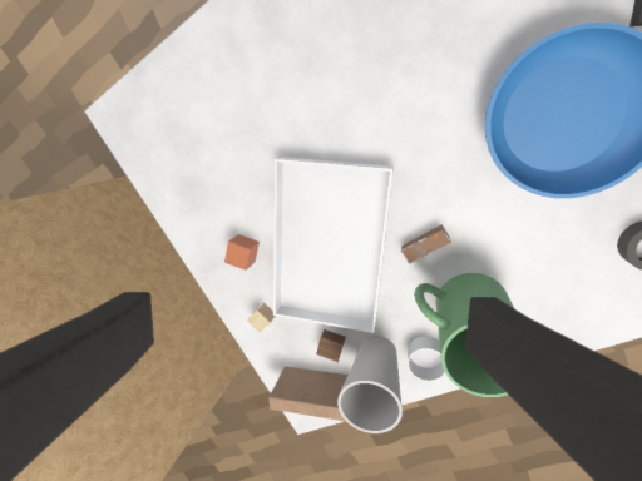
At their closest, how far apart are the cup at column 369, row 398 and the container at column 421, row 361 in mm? ~11 mm
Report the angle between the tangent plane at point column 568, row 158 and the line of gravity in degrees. ~90°
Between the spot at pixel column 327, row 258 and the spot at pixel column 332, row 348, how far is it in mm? ~118 mm
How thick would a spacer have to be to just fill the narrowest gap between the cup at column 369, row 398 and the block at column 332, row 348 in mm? ~20 mm
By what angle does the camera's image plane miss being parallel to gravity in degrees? ~67°
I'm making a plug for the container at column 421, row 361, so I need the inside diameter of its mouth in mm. ~43 mm
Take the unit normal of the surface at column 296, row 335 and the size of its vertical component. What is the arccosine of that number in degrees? ~0°
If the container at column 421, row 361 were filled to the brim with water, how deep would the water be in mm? ~23 mm
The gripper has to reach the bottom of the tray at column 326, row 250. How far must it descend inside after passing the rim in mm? ~21 mm
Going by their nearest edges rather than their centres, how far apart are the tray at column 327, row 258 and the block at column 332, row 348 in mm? ~22 mm
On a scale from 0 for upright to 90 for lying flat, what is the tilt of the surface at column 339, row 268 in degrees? ~90°
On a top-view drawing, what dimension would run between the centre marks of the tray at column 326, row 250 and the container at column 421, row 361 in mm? ~183 mm
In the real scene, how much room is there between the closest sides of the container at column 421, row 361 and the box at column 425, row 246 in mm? ~104 mm
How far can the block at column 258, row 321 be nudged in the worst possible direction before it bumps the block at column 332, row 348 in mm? ~67 mm
